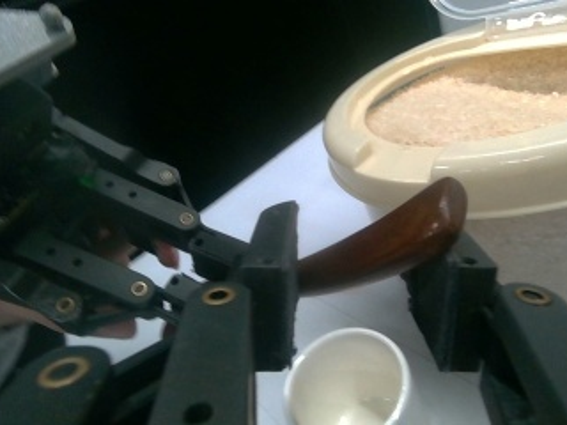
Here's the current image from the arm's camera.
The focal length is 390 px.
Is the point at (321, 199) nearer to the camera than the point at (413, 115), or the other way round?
point at (413, 115)
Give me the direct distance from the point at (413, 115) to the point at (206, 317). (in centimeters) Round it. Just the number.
17
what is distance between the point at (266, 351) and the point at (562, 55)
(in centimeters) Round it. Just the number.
25
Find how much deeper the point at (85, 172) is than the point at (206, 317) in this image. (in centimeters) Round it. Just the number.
9
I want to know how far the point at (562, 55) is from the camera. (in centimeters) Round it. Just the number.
21
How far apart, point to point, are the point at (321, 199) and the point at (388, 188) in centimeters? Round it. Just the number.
30
